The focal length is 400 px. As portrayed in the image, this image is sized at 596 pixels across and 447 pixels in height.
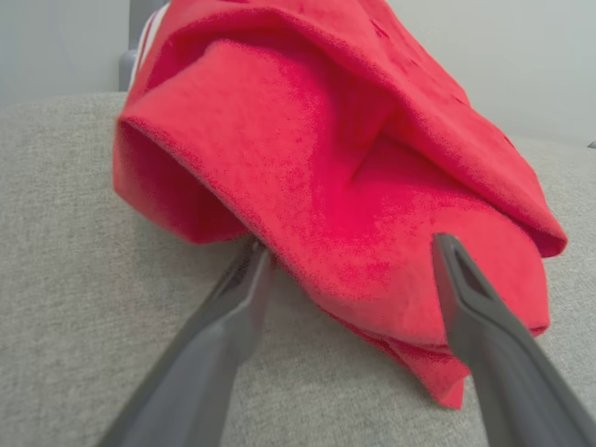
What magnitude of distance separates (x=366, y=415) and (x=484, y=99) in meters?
0.703

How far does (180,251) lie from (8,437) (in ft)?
0.270

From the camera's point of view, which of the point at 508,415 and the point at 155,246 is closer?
the point at 508,415

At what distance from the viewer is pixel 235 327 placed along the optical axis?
0.084 meters

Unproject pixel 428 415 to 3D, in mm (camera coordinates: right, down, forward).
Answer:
(48, 71, 137)

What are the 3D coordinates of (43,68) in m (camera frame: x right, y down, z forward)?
(-0.297, -0.182, 0.492)

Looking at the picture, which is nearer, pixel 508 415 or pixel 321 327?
pixel 508 415

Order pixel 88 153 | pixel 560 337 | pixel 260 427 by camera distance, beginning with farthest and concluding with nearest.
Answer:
pixel 88 153 > pixel 560 337 > pixel 260 427

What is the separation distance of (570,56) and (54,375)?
852 millimetres

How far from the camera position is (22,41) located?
0.466m

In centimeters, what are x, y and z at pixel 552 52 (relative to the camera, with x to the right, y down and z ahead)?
(44.1, -29.9, 64.6)

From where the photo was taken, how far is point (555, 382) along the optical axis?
6.0 centimetres

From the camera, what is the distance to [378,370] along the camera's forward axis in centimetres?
14.7

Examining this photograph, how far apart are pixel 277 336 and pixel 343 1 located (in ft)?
0.399

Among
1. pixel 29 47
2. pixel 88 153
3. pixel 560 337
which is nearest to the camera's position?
pixel 560 337

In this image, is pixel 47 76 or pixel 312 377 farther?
pixel 47 76

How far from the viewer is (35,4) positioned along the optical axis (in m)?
0.443

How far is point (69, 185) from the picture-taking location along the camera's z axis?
19.3 centimetres

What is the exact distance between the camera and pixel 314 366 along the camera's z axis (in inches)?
5.70

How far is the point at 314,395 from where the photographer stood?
5.41 inches

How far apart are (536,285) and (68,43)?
21.29 inches

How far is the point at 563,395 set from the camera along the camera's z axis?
0.190ft
